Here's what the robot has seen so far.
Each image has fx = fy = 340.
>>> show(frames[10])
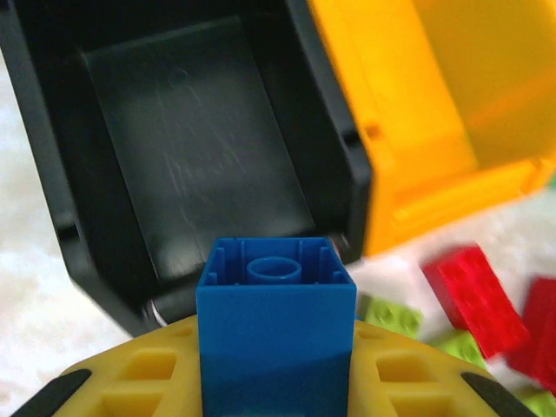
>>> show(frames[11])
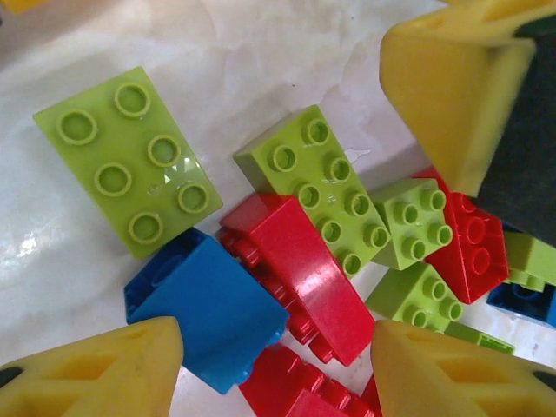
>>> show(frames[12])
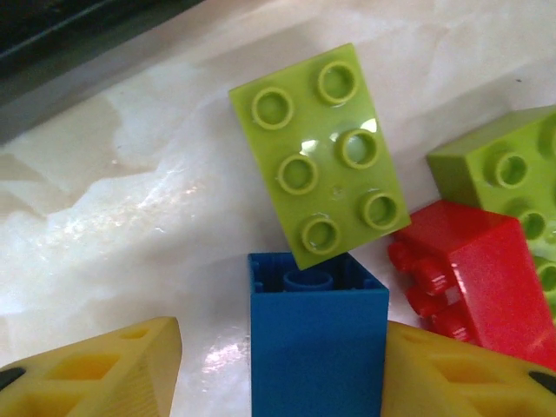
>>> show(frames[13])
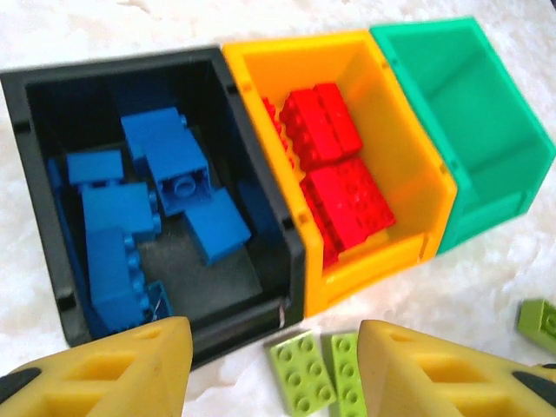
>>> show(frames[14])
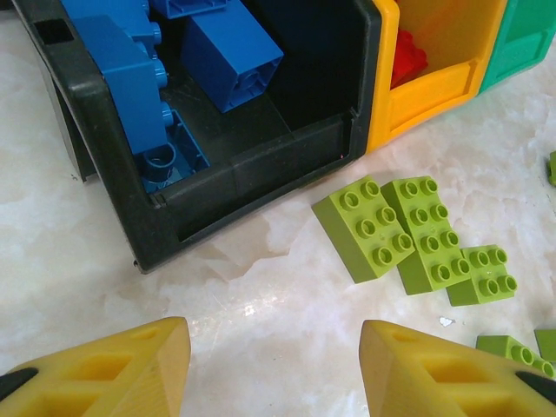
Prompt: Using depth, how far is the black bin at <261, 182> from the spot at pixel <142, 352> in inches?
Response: About 3.3 inches apart.

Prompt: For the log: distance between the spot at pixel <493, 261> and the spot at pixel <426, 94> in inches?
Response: Just about 4.1 inches.

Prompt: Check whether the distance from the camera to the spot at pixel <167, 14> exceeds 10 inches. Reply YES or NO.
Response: NO

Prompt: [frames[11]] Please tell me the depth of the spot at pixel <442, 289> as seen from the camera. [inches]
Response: Its depth is about 6.1 inches.

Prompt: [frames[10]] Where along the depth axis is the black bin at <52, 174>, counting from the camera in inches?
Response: The depth is 4.8 inches.

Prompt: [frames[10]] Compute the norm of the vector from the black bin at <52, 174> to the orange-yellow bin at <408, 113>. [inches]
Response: Approximately 8.1 inches.

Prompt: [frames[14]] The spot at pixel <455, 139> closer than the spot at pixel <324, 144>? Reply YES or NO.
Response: NO

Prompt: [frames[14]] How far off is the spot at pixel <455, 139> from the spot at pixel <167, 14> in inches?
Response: Just about 8.6 inches.

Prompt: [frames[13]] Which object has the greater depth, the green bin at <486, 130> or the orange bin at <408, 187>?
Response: The green bin is further.

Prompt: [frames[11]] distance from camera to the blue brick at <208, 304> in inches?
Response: I'd estimate 3.9 inches.

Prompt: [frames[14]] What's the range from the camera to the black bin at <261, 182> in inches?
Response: Somewhere near 5.6 inches.

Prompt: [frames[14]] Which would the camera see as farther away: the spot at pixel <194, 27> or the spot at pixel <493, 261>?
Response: The spot at pixel <493, 261> is farther.

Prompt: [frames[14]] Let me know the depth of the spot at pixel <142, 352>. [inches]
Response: It's about 2.8 inches away.

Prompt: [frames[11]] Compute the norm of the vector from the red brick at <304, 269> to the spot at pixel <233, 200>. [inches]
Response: Somewhere around 1.6 inches.

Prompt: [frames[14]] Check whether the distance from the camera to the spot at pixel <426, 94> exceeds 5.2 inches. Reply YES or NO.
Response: YES

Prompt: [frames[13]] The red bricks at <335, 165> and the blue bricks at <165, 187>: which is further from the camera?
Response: The red bricks, I'd say.

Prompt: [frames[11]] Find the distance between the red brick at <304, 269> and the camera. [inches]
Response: The depth is 4.4 inches.

